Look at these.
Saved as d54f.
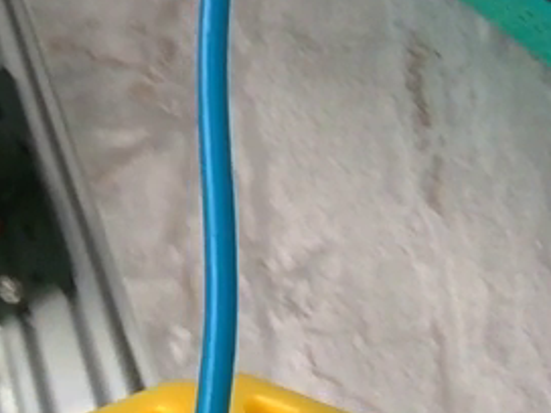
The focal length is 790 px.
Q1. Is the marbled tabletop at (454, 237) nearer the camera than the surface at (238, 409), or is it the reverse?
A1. the surface at (238, 409)

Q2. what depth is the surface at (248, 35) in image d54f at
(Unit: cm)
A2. 51.3 cm

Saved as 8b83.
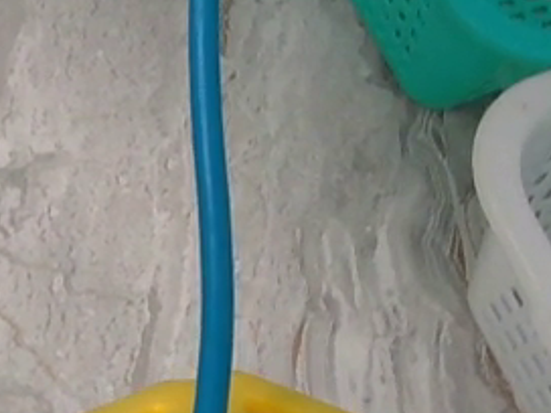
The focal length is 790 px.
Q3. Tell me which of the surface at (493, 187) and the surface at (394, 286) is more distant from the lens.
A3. the surface at (394, 286)

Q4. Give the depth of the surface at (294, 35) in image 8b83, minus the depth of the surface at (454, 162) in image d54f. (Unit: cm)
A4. -6.2 cm

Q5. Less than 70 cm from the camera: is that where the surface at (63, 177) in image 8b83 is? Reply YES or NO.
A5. YES

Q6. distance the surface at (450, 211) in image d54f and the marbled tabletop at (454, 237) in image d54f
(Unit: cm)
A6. 1.5 cm

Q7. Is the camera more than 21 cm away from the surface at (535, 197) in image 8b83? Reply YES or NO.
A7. YES

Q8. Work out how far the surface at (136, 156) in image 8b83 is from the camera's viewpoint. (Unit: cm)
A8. 32.3 cm

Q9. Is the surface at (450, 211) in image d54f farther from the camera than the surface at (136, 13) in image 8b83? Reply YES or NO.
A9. YES

